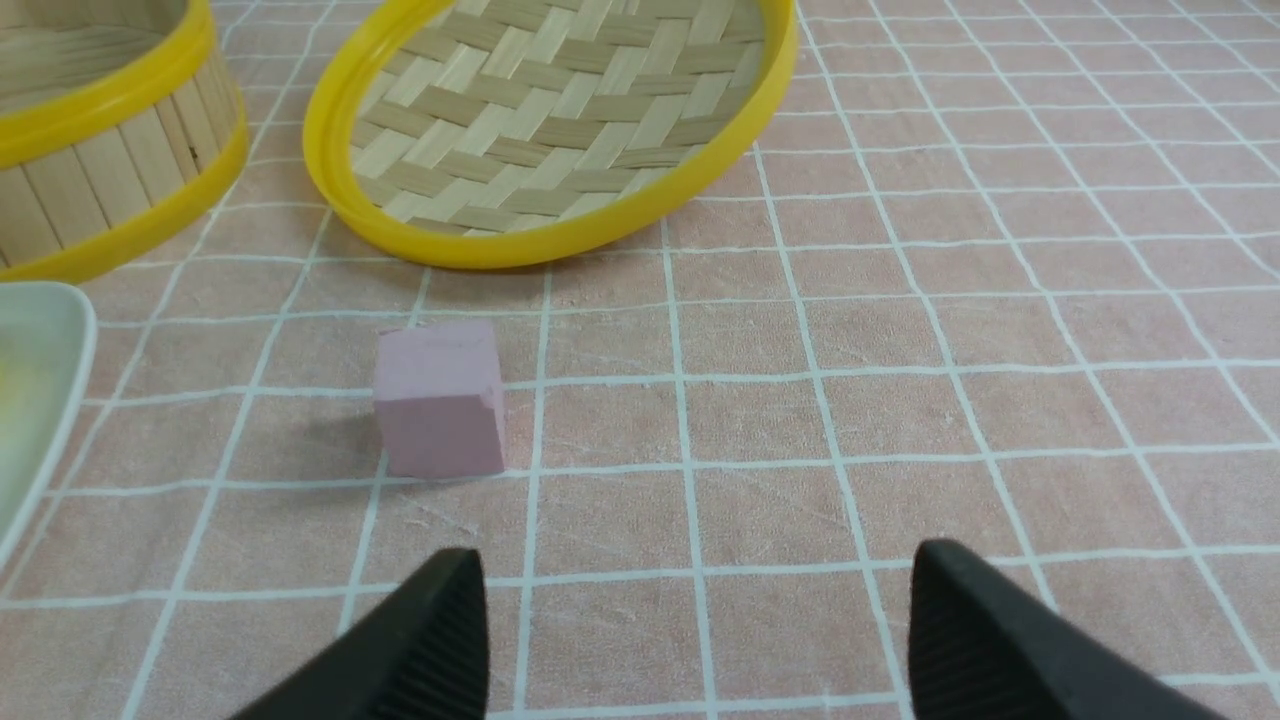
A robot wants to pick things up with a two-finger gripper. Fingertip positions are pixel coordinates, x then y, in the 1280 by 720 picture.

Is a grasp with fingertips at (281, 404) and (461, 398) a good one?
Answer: No

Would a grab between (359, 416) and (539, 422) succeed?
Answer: Yes

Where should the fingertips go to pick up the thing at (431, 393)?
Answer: [[358, 427], [537, 412]]

